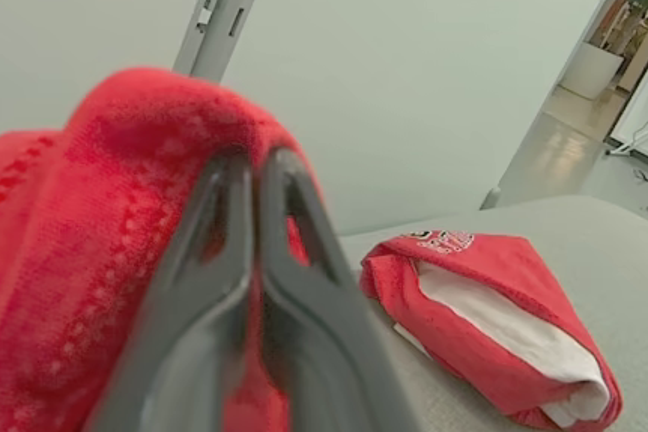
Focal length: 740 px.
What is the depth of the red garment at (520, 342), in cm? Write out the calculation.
Physical size: about 19.0 cm
Edge pixels: (414, 235), (605, 427)
Size in pixels = sqrt((605 - 414)^2 + (427 - 235)^2) = 271 px
Distance = focal length * physical size / size in pixels = 740 * 19.0 / 271 = 51.9 cm
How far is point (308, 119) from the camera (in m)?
1.024
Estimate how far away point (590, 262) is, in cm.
91.1
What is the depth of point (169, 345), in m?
0.074
